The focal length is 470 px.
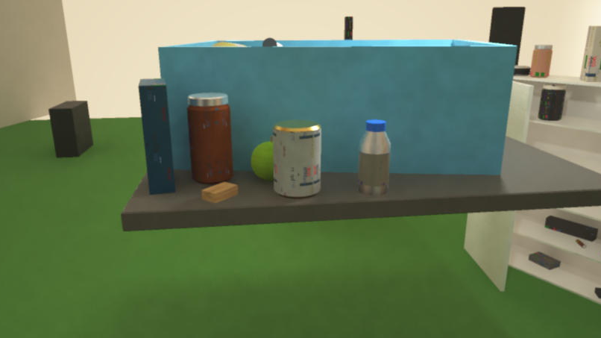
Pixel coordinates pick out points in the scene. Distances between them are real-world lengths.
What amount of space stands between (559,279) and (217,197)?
1.648 meters

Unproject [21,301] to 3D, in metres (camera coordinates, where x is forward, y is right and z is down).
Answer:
(1.702, -1.016, 0.484)

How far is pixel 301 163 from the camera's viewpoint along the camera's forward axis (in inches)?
27.80

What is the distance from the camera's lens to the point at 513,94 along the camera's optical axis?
5.442ft

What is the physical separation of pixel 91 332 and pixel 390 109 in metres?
1.272

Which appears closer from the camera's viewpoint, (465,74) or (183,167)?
(465,74)

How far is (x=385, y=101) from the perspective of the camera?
2.678ft

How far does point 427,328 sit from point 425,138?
0.947 meters

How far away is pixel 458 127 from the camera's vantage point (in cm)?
82.1

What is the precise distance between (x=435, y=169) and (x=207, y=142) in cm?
40.1

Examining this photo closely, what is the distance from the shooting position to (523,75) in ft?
6.039

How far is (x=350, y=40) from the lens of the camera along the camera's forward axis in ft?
3.819

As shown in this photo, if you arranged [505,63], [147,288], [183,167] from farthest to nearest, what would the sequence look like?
[147,288] → [183,167] → [505,63]

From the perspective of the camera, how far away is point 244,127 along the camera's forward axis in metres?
0.846

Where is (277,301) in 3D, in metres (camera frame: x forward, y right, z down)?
(1.709, -0.083, 0.479)

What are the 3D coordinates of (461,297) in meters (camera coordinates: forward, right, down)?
(1.734, 0.591, 0.470)

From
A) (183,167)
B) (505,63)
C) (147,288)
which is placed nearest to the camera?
(505,63)

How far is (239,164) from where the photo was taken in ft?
2.843

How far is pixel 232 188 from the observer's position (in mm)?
733

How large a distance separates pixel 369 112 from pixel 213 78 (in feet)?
0.910

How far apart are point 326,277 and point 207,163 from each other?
1.206 metres
